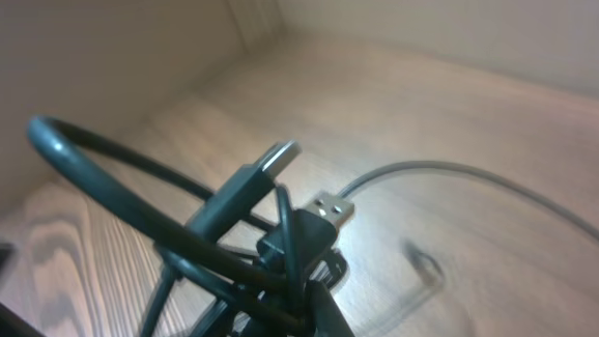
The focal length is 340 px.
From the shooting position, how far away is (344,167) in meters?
0.433

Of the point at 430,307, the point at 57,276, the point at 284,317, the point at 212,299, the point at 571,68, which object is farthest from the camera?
the point at 57,276

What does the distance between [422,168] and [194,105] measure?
17.94 inches

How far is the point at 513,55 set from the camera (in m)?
0.442

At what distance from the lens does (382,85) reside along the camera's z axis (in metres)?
0.527

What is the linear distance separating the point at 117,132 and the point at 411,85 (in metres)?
0.555

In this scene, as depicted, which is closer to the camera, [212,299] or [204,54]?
[212,299]

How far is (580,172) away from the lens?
1.098ft

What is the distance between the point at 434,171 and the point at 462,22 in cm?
23.2

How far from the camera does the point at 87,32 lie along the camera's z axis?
0.571m

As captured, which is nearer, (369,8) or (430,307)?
(430,307)

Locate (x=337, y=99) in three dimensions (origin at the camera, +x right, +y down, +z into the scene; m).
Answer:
(0.060, -0.110, 0.536)

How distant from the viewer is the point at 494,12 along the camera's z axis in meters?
0.426

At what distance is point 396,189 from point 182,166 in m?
0.333

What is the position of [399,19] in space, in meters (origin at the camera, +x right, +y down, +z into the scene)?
(0.161, -0.241, 0.543)

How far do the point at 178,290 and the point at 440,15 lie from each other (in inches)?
19.94

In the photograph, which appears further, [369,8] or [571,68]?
[369,8]

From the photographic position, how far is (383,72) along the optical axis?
1.803 feet

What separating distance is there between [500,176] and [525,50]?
18.6 centimetres

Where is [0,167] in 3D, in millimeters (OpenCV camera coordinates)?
(-513, -2, 570)

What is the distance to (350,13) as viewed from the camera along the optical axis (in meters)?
0.615

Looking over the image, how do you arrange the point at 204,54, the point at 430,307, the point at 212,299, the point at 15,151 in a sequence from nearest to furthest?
1. the point at 430,307
2. the point at 212,299
3. the point at 15,151
4. the point at 204,54

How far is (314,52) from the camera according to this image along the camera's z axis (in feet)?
2.169
